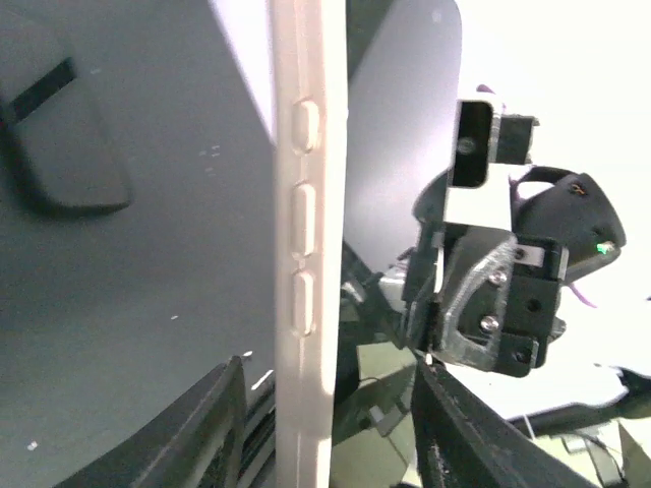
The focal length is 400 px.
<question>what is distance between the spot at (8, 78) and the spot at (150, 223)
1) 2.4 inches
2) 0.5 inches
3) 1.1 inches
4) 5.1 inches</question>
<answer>4)</answer>
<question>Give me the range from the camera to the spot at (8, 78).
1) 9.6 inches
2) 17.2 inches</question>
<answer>1)</answer>
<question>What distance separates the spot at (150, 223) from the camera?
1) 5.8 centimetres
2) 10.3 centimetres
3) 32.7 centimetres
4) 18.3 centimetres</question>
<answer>3)</answer>
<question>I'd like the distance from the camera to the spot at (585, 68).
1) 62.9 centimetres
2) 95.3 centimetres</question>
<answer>1)</answer>
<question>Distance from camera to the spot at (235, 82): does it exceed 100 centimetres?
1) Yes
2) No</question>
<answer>2)</answer>
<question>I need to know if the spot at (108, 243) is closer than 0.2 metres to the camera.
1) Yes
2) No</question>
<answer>2)</answer>
